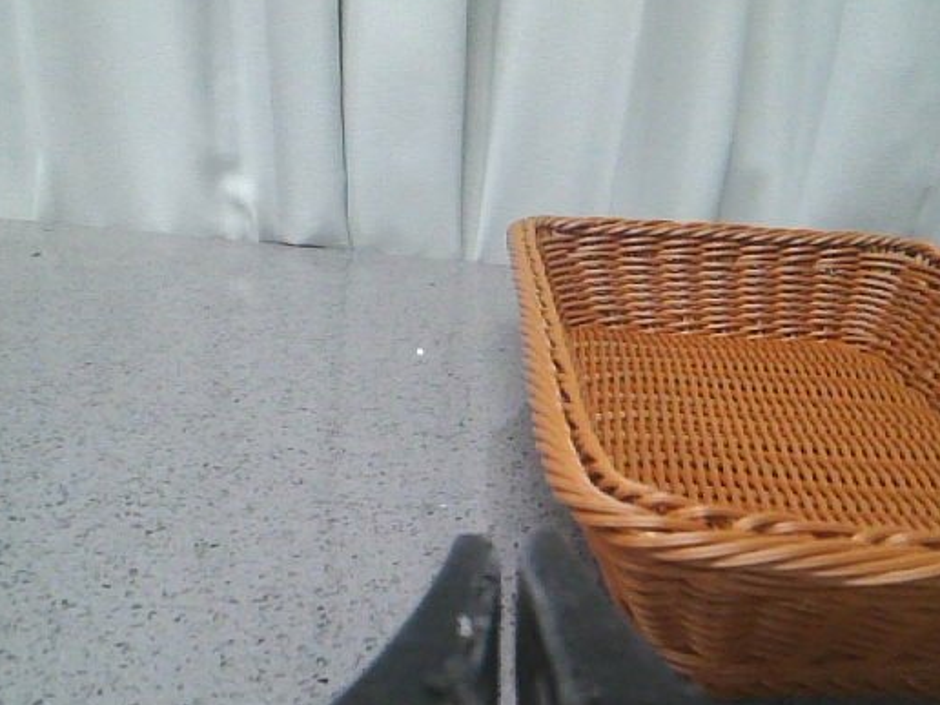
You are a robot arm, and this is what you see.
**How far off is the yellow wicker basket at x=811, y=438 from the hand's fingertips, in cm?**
approx. 29.3 centimetres

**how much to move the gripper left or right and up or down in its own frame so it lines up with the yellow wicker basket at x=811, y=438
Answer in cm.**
13.2 centimetres right; 8.2 centimetres down

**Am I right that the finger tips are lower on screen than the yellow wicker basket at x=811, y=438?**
yes

